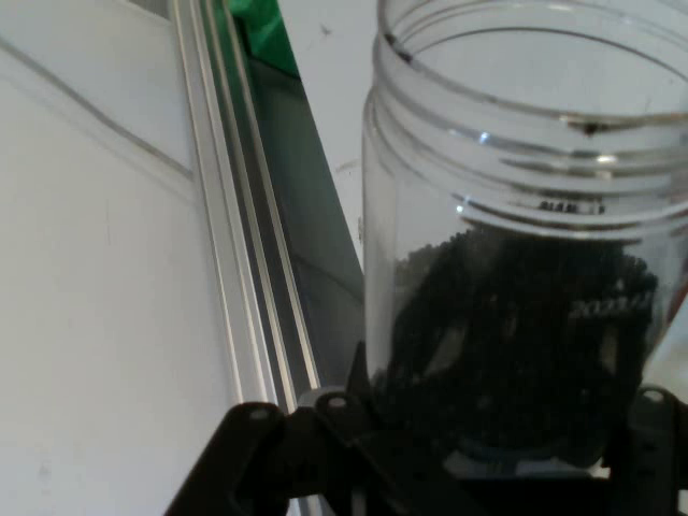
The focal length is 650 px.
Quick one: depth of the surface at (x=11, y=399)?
460 millimetres from the camera.
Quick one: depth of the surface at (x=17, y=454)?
440 millimetres from the camera.
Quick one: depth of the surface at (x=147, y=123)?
707 millimetres from the camera.
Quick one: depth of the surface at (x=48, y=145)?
611 millimetres from the camera.
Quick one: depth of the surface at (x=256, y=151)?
672 millimetres from the camera.
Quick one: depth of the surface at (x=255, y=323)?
538 millimetres from the camera.
